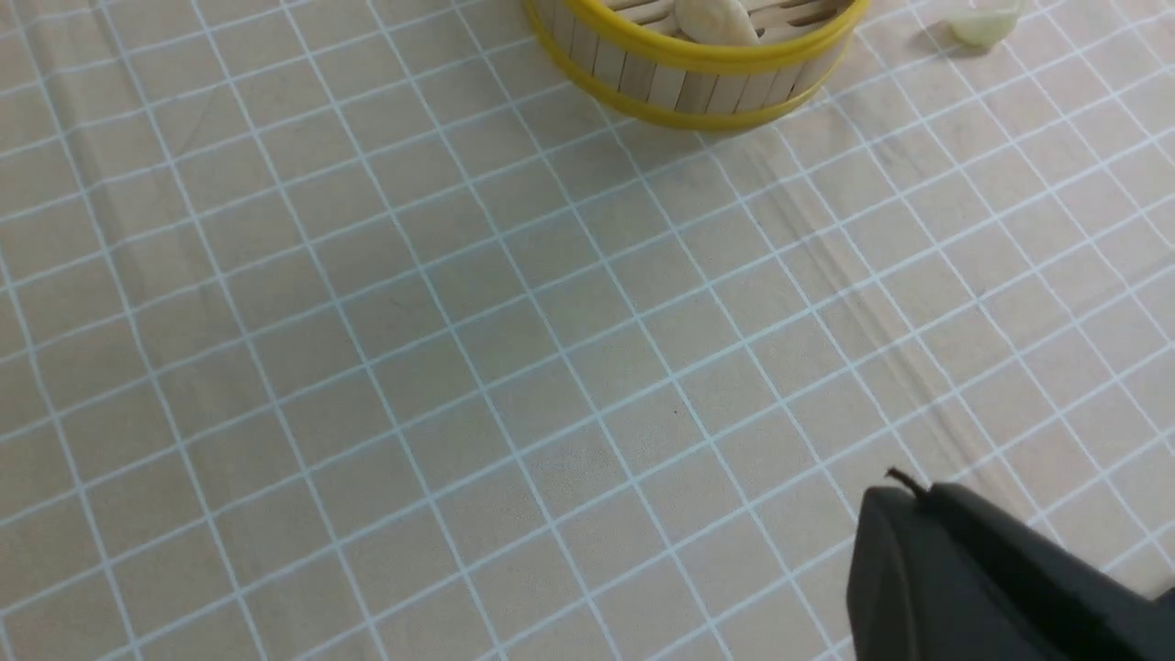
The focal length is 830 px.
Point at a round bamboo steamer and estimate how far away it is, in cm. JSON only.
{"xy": [679, 84], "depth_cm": 48.3}
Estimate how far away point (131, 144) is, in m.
0.463
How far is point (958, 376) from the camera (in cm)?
49.0
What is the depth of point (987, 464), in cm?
47.1
